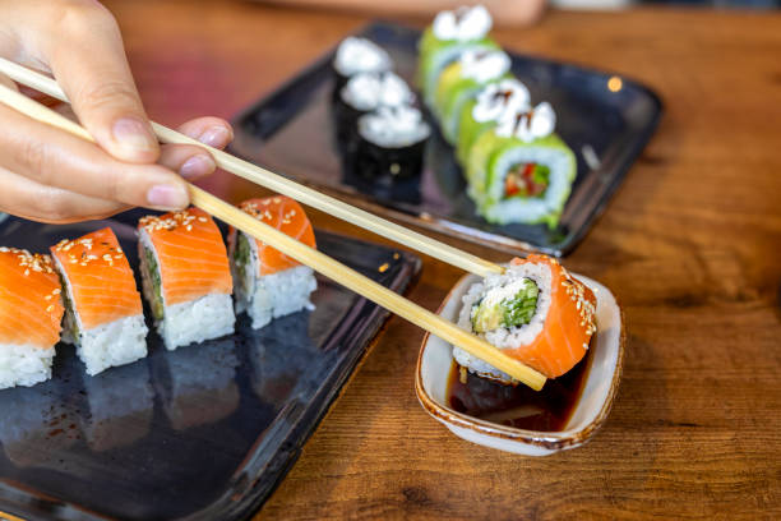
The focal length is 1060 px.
1. Would the sushi roll seen at 100,302 make it through a 6 cm-wide passage?
Yes.
2. What gripper opening do I need for the white ceramic sauce dish?
It's about 7.2 cm across.
3. how far away is the sushi roll seen at 100,302 from the camera in this shot
About 41.3 cm.
4. distance from camera to the maki roll with nori seen at 530,318?
That's 39.1 cm.
